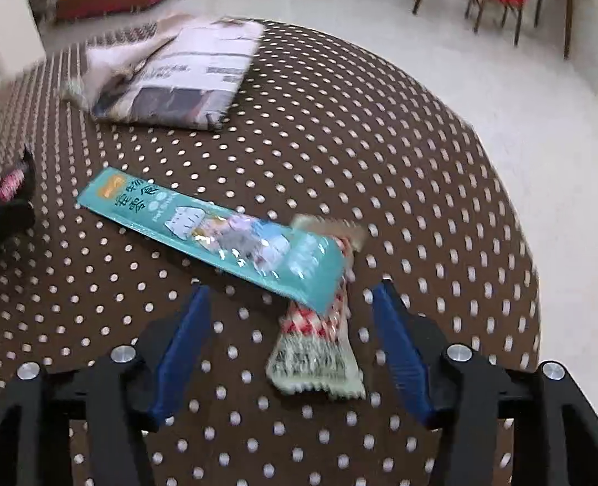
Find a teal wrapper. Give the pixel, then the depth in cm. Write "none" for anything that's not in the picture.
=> (207, 230), 14.1 centimetres
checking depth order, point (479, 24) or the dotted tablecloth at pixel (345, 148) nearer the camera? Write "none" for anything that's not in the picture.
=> the dotted tablecloth at pixel (345, 148)
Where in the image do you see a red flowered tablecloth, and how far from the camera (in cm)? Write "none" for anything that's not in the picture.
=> none
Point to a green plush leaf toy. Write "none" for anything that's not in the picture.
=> none
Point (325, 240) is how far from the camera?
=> approximately 13.3 centimetres
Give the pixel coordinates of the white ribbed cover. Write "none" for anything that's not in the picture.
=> none
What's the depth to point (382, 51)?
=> approximately 170.2 centimetres
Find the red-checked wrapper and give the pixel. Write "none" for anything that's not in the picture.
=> (318, 347)
